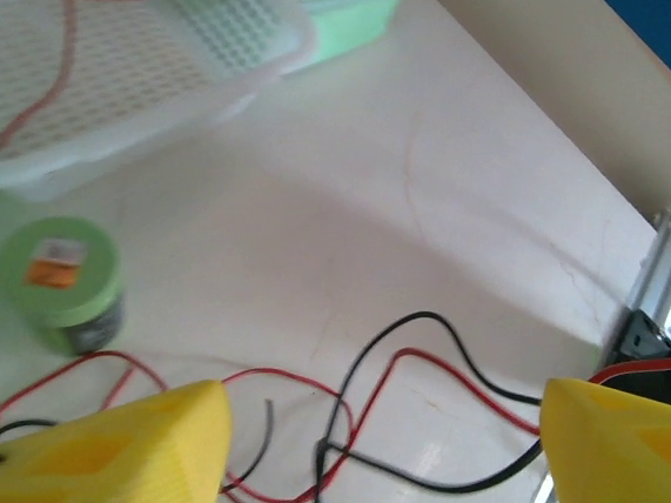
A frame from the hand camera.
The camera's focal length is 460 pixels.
Which way in the frame, right or left, does the white basket at <179, 59> need to be nudged to align with the gripper?
[A] right
[B] left
[A]
If the white basket at <179, 59> were pushed to the small green-lidded jar, would it move closer to the viewer or farther from the viewer?
[A] closer
[B] farther
[A]
Which way, up or down in the image, would the small green-lidded jar have to slide to end up at the white basket at <179, 59>?
[A] up
[B] down
[A]
In the frame, is the small green-lidded jar left or right of the gripper jaws?
[A] right
[B] left
[B]
